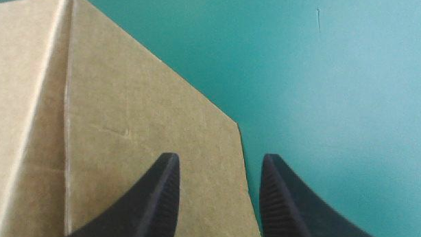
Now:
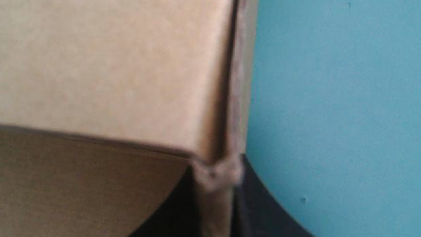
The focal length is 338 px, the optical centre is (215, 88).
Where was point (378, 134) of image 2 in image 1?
[348, 153]
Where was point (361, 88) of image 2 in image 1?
[329, 102]
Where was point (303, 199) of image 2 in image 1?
hidden
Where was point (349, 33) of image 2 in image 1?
[314, 40]
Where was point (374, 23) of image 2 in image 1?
[342, 25]
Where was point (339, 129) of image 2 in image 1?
[305, 150]
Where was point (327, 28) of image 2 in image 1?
[290, 37]
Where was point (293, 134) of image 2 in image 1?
[259, 158]
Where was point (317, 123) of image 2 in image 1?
[283, 144]
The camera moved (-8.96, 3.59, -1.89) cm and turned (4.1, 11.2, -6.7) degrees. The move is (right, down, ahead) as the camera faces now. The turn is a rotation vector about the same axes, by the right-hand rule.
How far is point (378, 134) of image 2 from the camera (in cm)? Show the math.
In image 1: (348, 153)
Lens distortion: small
Without the rotation = (348, 153) rotated by (-4.1, -11.2, 6.7) degrees = (269, 185)
Disparity in x = 269 − 378 = -109 px
Pixels from centre = 269 − 215 = 54 px
Depth = (focal length × move right − pixels from centre × move ahead) ÷ disparity = (338 × (-8.96) − 54 × (-1.89)) ÷ (-109) = (-3028.48 − (-102.06)) ÷ (-109) = -2926.42 ÷ (-109) = 26.8 cm
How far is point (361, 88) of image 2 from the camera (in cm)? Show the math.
In image 1: (329, 102)
Lens distortion: small
Without the rotation = (329, 102) rotated by (-4.1, -11.2, 6.7) degrees = (256, 134)
Disparity in x = 256 − 361 = -105 px
Pixels from centre = 256 − 215 = 41 px
Depth = (focal length × move right − pixels from centre × move ahead) ÷ disparity = (338 × (-8.96) − 41 × (-1.89)) ÷ (-105) = (-3028.48 − (-77.49)) ÷ (-105) = -2950.99 ÷ (-105) = 28.1 cm
